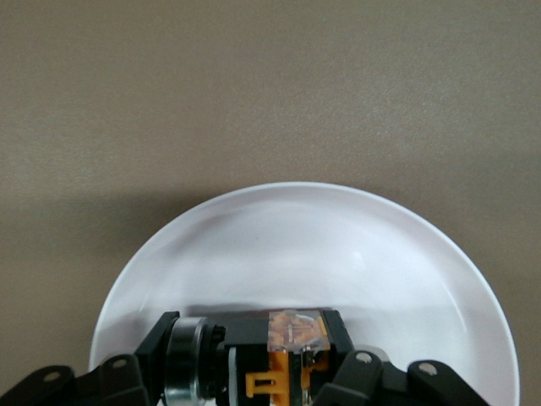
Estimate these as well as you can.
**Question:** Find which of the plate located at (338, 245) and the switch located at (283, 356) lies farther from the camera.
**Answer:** The plate, I'd say.

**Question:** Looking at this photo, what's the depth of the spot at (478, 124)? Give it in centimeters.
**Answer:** I'd say 14.3 cm.

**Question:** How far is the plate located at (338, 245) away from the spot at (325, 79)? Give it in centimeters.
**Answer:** Around 7.4 cm, point to point.

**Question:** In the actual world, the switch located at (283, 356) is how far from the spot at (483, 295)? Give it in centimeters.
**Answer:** It's about 8.9 cm.

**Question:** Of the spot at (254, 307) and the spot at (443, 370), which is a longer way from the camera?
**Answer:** I think the spot at (254, 307).

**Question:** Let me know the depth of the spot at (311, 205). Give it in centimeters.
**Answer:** Looks like 13.9 cm.

